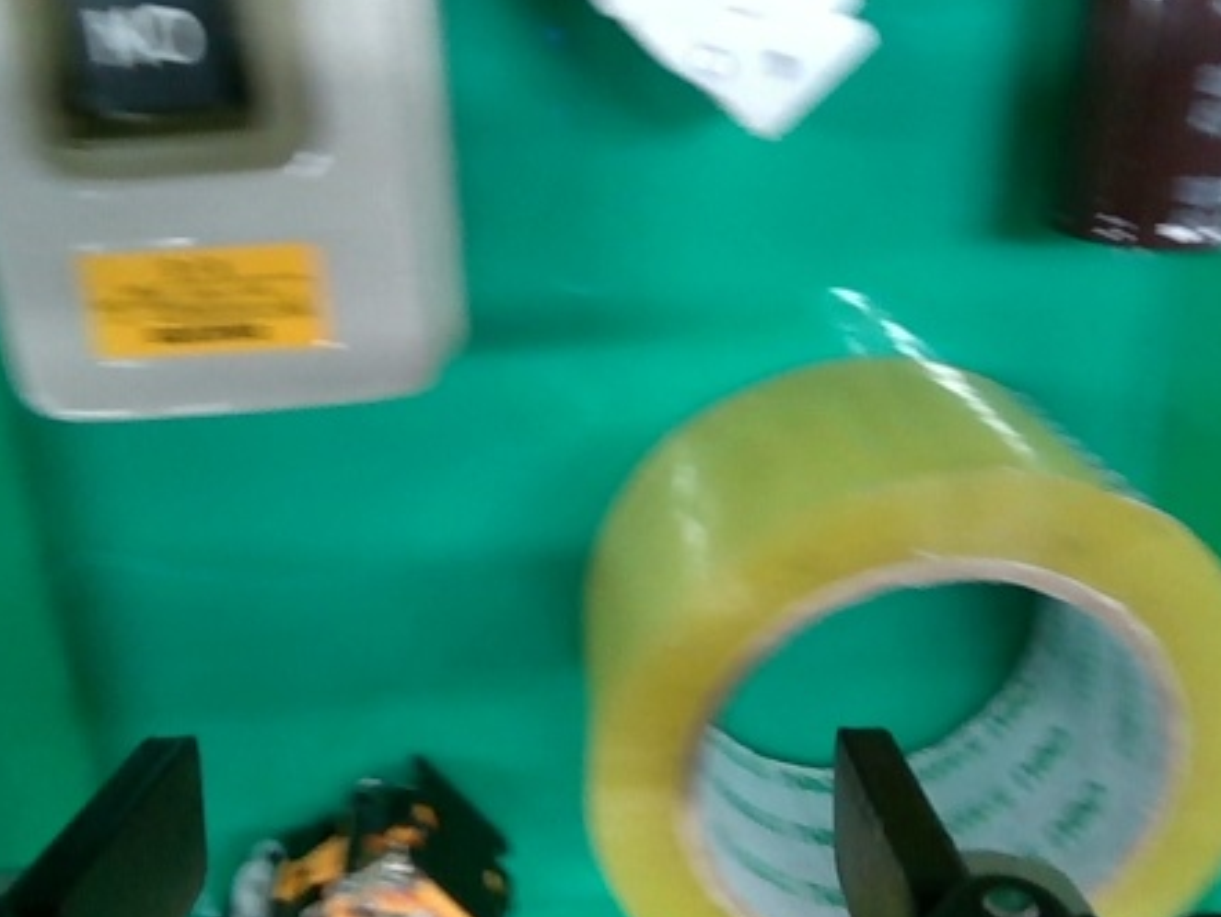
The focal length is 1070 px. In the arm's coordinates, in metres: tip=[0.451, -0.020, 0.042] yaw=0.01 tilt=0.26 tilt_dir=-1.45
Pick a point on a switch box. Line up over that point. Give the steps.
Switch box: pixel (156, 37)
Going straight down, the gripper lands at: (530, 580)
Gap right in the image ≈ -0.038 m
Gap up in the image ≈ 0.106 m
Image right, in the arm's axes = (cos(yaw), sin(yaw)) = (cos(0.01), sin(0.01)) = (1.000, 0.010)
Image up, in the arm's axes = (-sin(yaw), cos(yaw)) = (-0.010, 1.000)
Move = gap right × image right + gap up × image up = -0.038 × (1.000, 0.010) + 0.106 × (-0.010, 1.000) = (-0.039, 0.106) m
Target = tip + move = (0.451, -0.020) + (-0.039, 0.106) = (0.412, 0.086) m
Distance to move = √((-0.039)² + 0.106²) = 0.113 m
Lined up before the move (within 0.02 m)? 0.113 ≥ 0.02, so no
